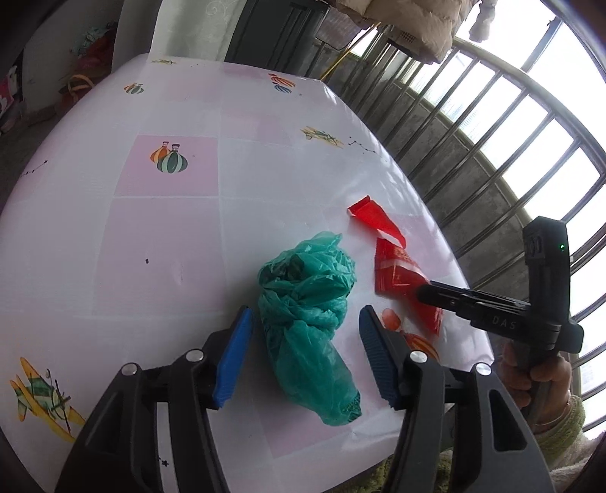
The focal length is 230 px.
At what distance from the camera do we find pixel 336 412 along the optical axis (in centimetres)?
8.3

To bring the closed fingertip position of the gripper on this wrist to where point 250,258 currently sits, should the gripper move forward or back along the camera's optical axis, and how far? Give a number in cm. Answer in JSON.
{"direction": "forward", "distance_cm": 2.8}

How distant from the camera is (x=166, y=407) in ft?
0.284

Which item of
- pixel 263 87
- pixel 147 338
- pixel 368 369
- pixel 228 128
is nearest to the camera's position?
pixel 147 338

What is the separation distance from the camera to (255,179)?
20.4 cm

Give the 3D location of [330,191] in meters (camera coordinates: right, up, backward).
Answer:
(0.029, 0.066, -0.238)

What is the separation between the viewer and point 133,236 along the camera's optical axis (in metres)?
0.126

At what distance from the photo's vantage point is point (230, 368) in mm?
74

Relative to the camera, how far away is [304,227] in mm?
196

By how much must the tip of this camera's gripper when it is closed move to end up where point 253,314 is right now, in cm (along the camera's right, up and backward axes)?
(-3.0, -0.3, -0.8)

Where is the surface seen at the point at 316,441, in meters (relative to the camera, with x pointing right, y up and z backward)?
(0.008, -0.113, -0.106)

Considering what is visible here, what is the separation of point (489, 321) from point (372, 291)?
10.1 cm

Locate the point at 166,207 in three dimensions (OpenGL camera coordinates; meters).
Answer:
(-0.102, 0.035, -0.149)

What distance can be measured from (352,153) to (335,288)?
0.869ft

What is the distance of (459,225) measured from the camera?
822 millimetres

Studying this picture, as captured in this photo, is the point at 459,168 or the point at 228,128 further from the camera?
the point at 459,168

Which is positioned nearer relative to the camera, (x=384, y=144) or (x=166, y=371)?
(x=166, y=371)

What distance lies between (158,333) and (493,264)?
1.006 m

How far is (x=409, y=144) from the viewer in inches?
37.38

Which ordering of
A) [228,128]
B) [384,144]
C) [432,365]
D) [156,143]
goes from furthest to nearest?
[384,144] > [228,128] > [156,143] > [432,365]

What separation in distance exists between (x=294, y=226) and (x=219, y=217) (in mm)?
62

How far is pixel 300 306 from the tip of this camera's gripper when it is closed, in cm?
2.1

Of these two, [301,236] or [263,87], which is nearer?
[301,236]

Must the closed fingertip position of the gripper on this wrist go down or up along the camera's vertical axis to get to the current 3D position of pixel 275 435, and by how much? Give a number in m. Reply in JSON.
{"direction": "down", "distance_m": 0.067}

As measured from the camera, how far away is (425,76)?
0.785m

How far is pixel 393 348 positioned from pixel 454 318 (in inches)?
7.77

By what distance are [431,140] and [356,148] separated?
80.6cm
